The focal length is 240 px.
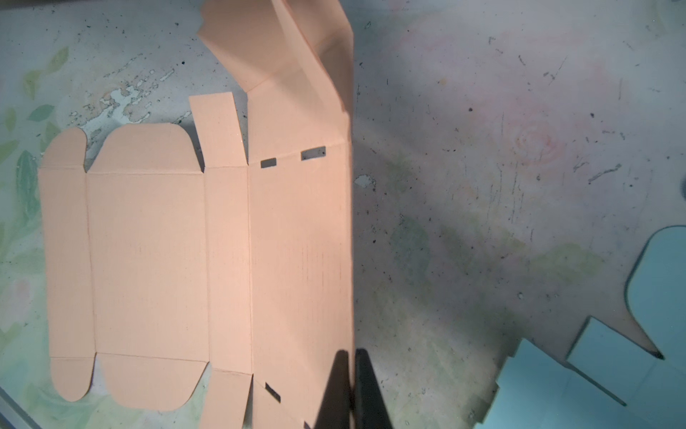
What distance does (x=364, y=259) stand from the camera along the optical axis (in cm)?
19.6

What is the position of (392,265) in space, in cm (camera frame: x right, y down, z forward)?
(3.5, 3.1, 19.4)

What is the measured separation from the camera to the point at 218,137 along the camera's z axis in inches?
7.34

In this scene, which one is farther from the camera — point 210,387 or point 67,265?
point 67,265

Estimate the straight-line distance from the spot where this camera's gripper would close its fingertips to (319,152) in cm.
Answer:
8.7

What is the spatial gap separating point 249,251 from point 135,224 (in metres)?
0.103

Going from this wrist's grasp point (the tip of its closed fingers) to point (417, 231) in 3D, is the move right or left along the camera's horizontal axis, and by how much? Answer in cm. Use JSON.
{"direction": "right", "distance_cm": 5.6}

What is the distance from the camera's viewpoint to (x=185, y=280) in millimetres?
191

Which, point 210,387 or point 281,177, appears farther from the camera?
point 210,387

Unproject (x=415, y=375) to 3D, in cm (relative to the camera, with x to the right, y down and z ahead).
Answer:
(5.0, 10.6, 18.2)

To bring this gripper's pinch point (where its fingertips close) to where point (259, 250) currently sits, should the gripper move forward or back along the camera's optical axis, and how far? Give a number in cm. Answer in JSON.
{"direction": "forward", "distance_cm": 7.4}

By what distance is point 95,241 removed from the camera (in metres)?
0.200

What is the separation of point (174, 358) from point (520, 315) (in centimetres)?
26.8

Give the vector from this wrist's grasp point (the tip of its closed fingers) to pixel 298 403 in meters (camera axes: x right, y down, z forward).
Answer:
(-0.026, 0.041, 0.038)

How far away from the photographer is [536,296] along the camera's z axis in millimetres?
183

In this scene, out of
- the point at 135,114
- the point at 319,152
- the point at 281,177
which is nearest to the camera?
the point at 319,152

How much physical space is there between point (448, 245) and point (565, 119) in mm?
137

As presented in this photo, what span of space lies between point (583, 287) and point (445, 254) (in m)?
0.102

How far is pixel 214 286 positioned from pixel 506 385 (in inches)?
8.63

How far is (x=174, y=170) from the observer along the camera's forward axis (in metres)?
0.198

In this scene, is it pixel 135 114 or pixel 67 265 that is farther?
pixel 135 114

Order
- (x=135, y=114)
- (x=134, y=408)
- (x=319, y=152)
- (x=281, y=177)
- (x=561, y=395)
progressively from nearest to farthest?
(x=319, y=152) < (x=281, y=177) < (x=561, y=395) < (x=134, y=408) < (x=135, y=114)

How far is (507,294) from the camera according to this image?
0.185m

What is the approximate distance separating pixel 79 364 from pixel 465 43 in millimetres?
416

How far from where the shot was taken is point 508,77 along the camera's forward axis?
20.6 centimetres

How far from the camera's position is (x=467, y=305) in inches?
7.32

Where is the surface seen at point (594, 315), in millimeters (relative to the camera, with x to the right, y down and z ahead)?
(182, 63, 178)
